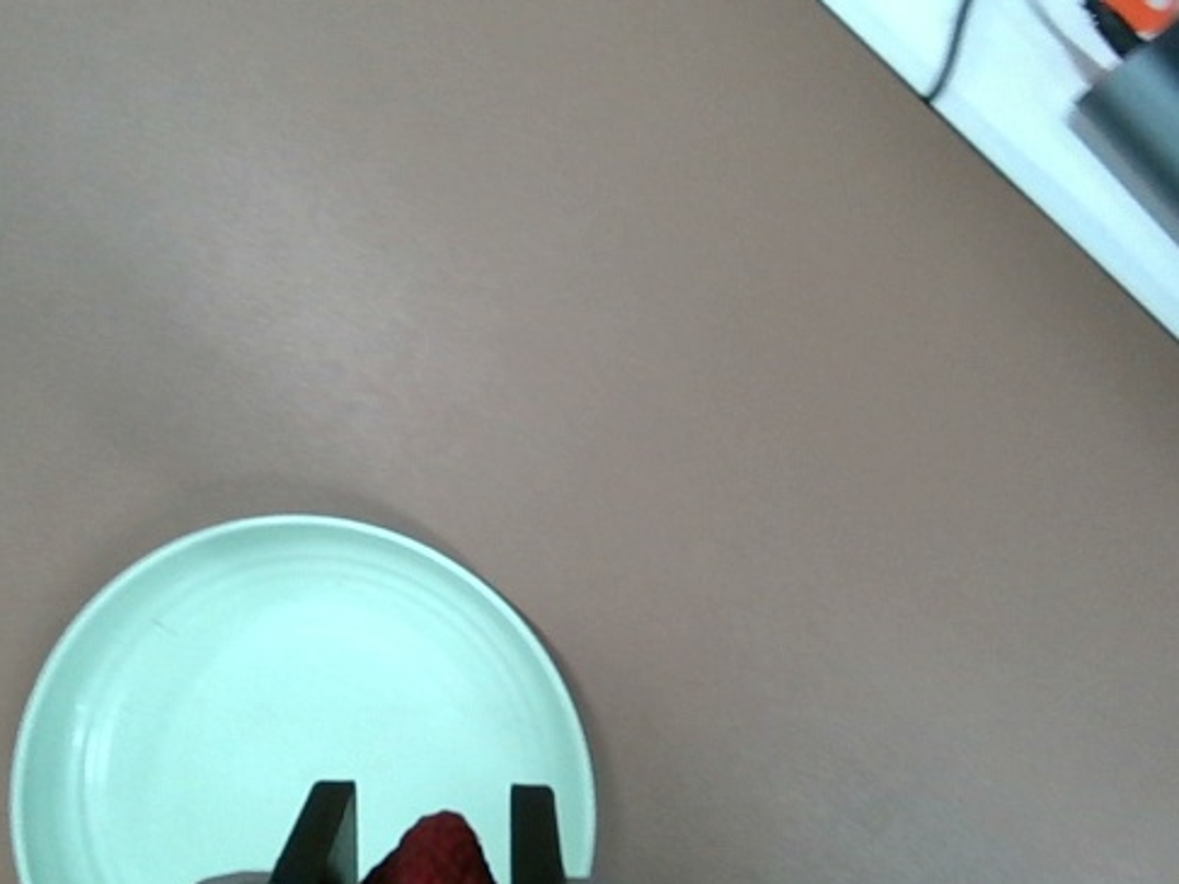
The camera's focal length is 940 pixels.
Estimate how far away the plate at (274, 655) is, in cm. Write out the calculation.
Actual size ≈ 18.9 cm
Edge pixels: (15, 751), (560, 679)
Size in the image = √((560 - 15)² + (751 - 679)²) = 550 px
Depth = focal length · actual size / size in the image = 940 · 18.9 / 550 = 32.3 cm
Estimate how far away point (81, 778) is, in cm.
33.3
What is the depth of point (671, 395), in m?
0.34
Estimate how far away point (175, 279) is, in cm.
34.5
